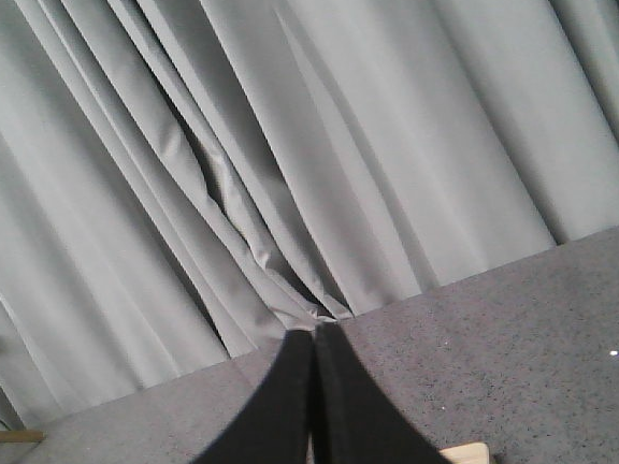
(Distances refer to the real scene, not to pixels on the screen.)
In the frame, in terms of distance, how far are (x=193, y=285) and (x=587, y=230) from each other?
0.584 meters

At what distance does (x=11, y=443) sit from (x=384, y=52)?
96.6 cm

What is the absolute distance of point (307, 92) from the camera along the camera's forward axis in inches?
28.36

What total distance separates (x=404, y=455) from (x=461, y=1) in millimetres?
641

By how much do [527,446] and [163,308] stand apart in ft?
2.013

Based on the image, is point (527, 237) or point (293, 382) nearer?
point (293, 382)

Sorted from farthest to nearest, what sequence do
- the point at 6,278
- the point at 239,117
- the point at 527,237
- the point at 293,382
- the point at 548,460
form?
the point at 6,278 → the point at 239,117 → the point at 527,237 → the point at 548,460 → the point at 293,382

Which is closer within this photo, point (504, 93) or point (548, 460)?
point (548, 460)

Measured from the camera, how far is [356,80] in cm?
69.8

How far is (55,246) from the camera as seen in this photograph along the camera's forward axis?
0.905 metres

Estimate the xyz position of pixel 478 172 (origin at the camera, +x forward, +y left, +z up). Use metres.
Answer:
(0.662, -0.214, 0.076)

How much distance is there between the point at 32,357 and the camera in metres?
0.971

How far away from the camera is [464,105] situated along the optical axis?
0.645 meters

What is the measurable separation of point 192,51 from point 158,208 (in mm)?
236

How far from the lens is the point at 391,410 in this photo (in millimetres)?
82

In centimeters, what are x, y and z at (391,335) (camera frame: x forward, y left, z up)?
(67.0, -10.4, -13.2)

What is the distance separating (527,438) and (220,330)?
545 millimetres

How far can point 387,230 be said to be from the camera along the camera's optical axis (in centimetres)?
74.6

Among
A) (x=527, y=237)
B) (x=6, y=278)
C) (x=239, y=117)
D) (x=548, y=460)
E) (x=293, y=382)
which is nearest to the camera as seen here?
(x=293, y=382)

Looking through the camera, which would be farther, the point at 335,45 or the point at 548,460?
the point at 335,45

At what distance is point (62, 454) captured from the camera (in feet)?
2.792

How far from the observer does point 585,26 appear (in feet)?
1.881

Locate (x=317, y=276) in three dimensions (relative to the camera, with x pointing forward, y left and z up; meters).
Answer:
(0.765, -0.012, -0.065)
